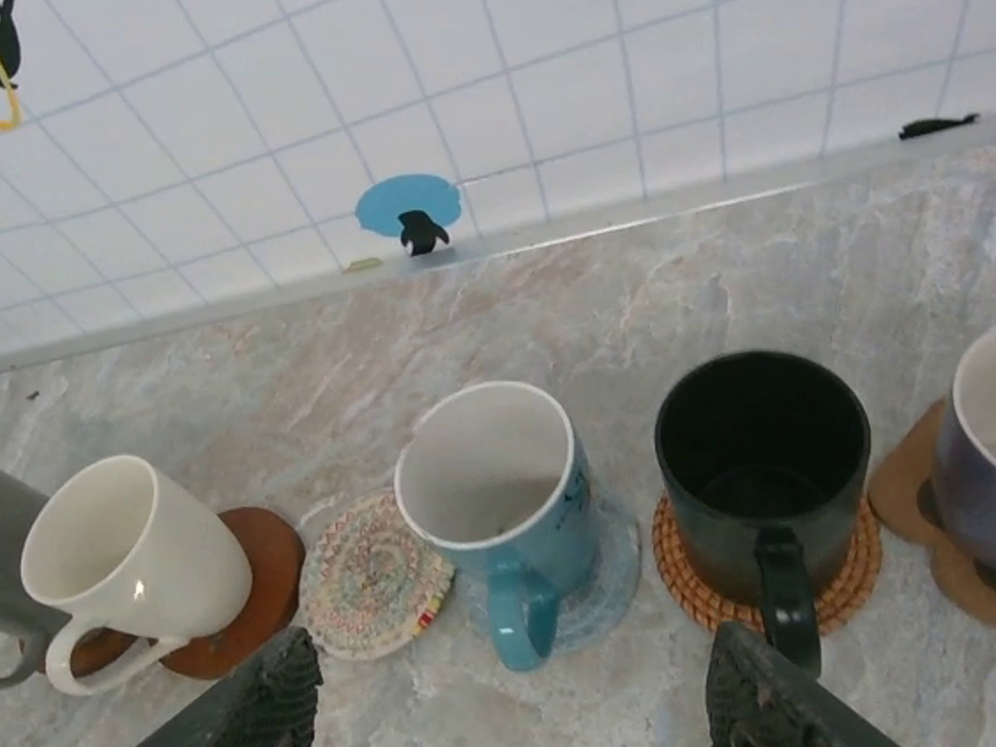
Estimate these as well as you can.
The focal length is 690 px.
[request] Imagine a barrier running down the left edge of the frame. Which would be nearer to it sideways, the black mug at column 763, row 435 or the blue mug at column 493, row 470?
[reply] The blue mug
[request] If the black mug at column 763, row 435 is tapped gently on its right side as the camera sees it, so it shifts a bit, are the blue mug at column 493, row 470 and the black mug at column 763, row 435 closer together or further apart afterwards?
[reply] Closer together
